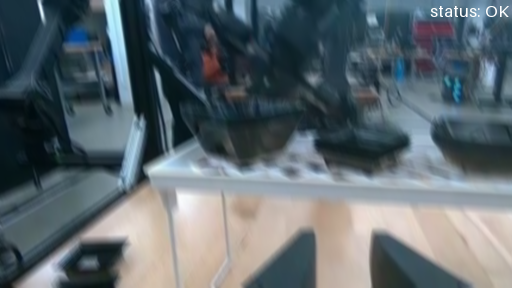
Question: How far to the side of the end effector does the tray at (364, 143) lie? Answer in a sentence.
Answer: The lateral shift required before the jaws line up with the tray at (364, 143) is 3.6 centimetres right.

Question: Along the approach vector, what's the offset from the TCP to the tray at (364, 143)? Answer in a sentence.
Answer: Moving straight along its axis, the tool tip reaches the level of the tray at (364, 143) after 23.5 centimetres.

